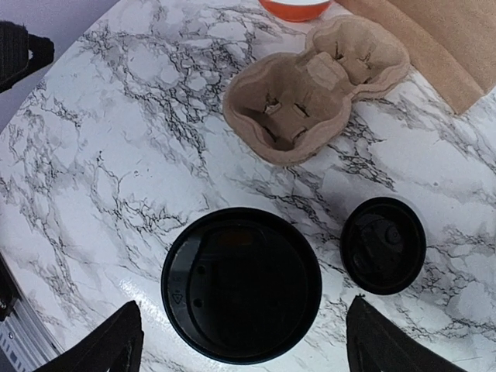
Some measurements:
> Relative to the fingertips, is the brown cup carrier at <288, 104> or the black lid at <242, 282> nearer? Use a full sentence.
For the brown cup carrier versus the black lid at <242, 282>, the item nearer the tool tip is the black lid.
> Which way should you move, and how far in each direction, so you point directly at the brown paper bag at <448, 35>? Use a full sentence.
The planar move that aligns the end effector with the brown paper bag at <448, 35> is 9.0 in right and 5.8 in up.
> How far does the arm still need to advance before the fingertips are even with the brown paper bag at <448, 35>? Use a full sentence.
Only counting the approach direction, the brown paper bag at <448, 35> is forward of the fingertip plane by 7.5 in.
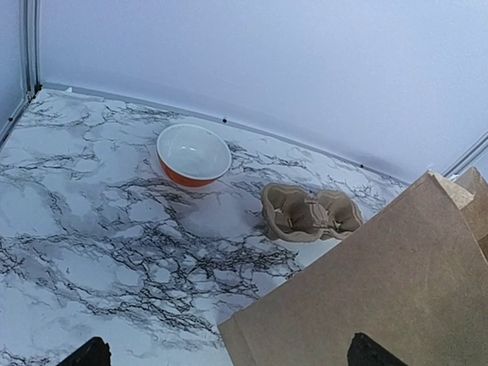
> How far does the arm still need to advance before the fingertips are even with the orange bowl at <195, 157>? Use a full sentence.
Only counting the approach direction, the orange bowl is forward of the fingertip plane by 15.3 in.
